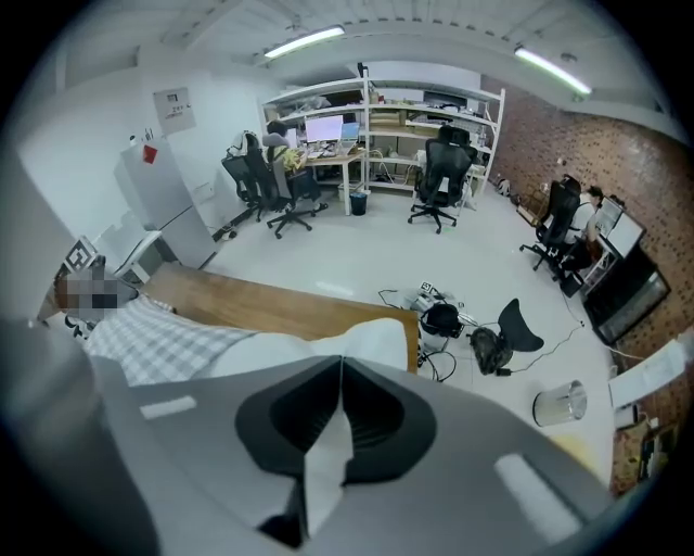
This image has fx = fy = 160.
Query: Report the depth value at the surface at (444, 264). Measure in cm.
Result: 135.8 centimetres
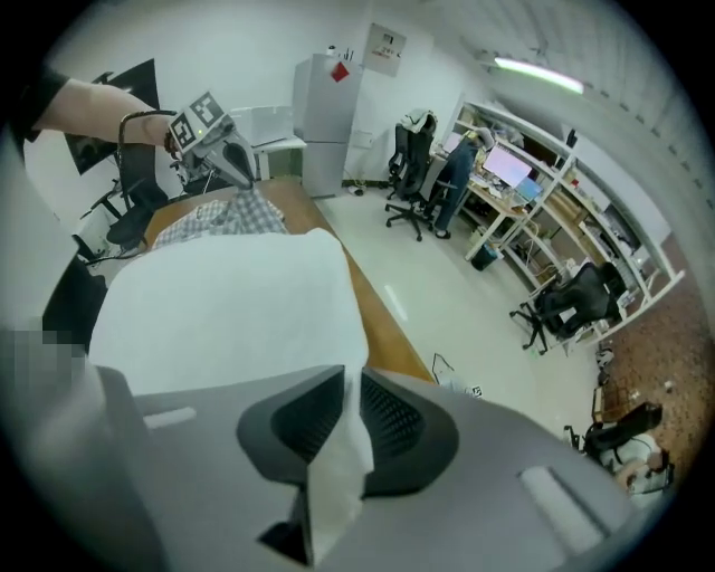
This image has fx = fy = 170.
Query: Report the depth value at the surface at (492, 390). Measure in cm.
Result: 90.0 centimetres
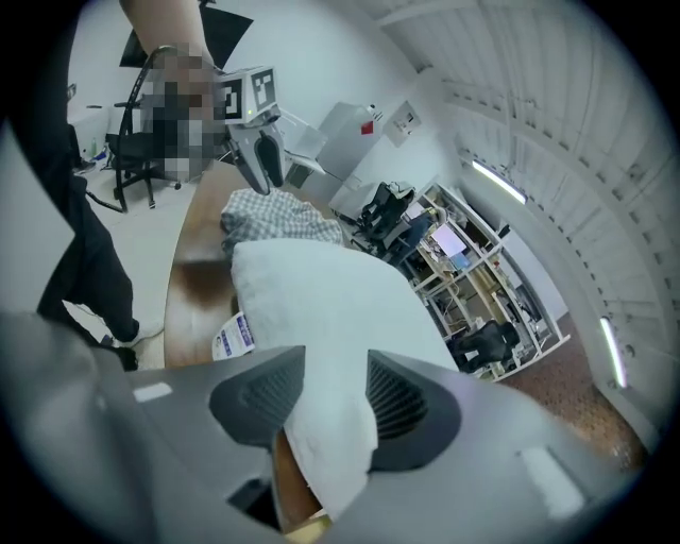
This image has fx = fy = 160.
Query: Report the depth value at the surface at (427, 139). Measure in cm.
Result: 198.6 centimetres
